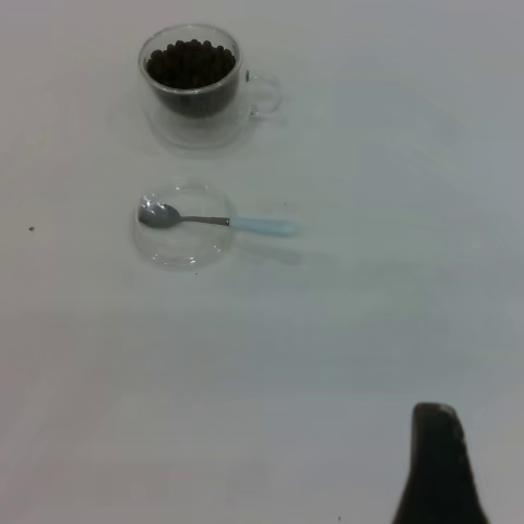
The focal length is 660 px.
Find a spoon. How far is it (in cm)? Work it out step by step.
Pixel: (158, 215)
Endpoints: (138, 212), (296, 232)
Apparent size = √((296 - 138)² + (232 - 212)²) = 159 px
Real size ≈ 13.4 cm
Depth = focal length × real size / apparent size = 660 × 13.4 / 159 = 55.6 cm
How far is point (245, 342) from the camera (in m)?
0.510
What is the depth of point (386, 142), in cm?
62.3
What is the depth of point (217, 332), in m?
0.514
